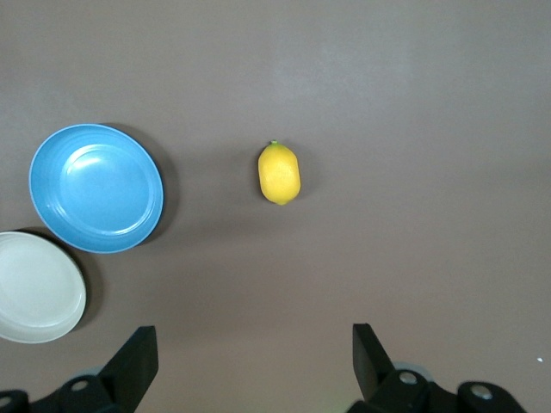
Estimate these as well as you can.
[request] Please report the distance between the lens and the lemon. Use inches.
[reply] 18.1
